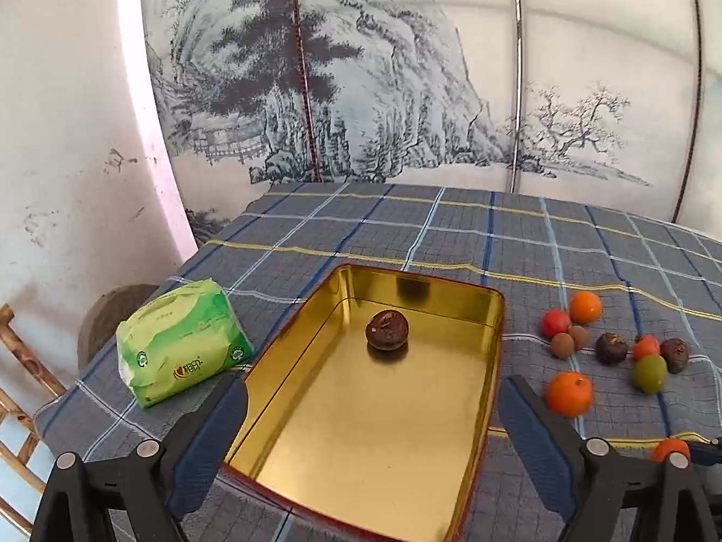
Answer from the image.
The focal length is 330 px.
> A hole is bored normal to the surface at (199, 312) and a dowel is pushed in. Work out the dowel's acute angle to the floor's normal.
24°.
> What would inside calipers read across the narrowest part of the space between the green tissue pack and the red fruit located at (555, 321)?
29.1 cm.
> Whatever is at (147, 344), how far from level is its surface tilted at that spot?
35°.
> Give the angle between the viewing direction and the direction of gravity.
56°.
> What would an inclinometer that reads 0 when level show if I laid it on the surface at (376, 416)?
0°.
